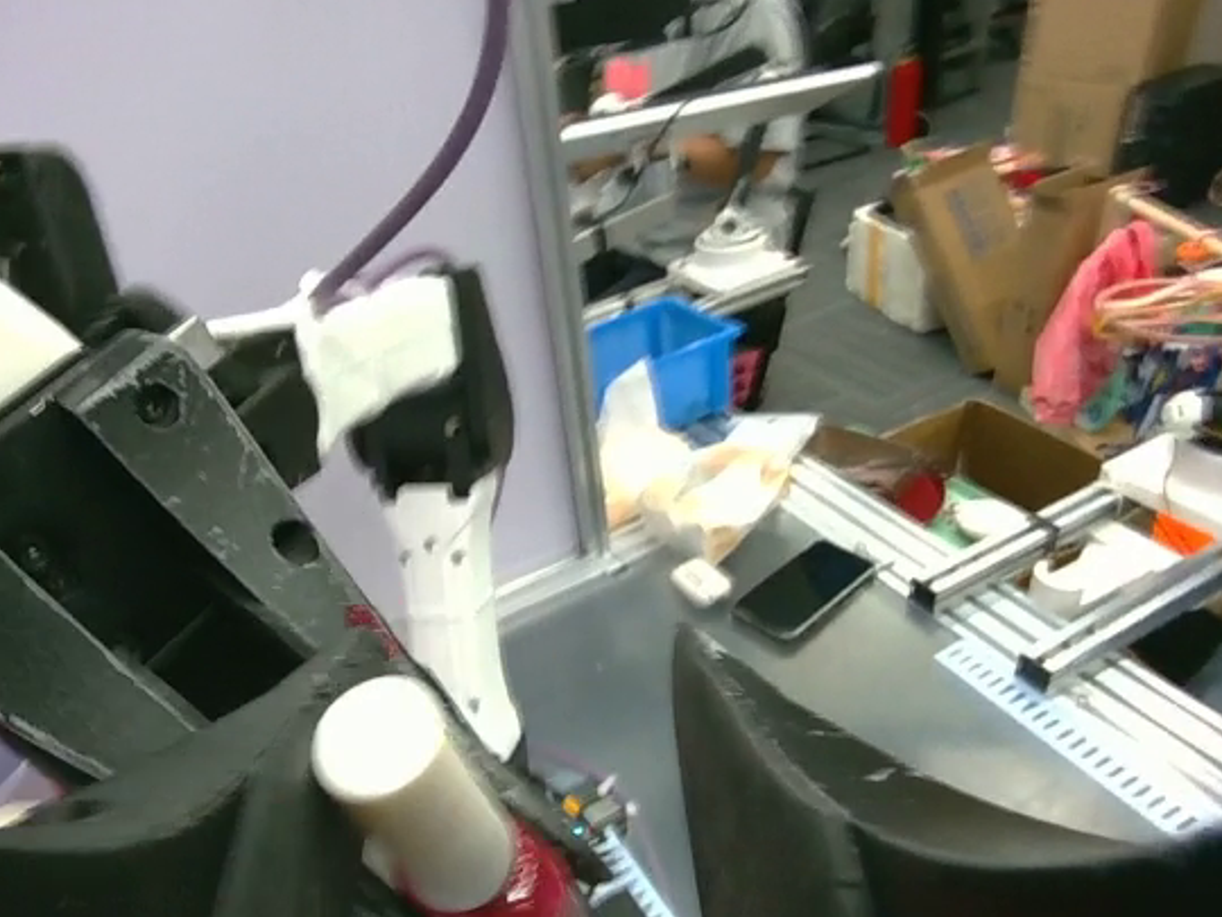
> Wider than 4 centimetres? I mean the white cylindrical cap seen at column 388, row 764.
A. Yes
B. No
B. No
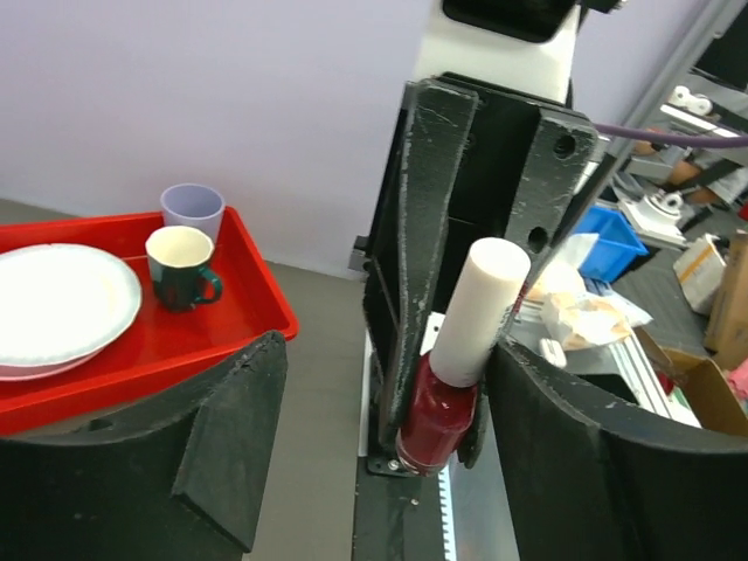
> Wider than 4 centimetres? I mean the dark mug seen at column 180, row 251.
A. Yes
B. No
A. Yes
